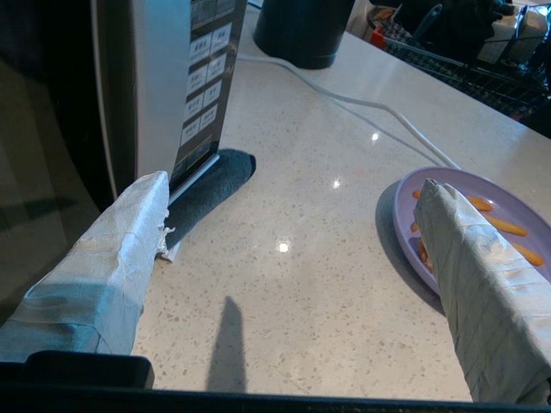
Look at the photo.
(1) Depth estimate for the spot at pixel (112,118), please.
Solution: 16.6 cm, roughly.
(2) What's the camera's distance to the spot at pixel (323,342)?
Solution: 28.8 cm, roughly.
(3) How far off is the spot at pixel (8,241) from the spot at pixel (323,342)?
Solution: Approximately 22.2 cm.
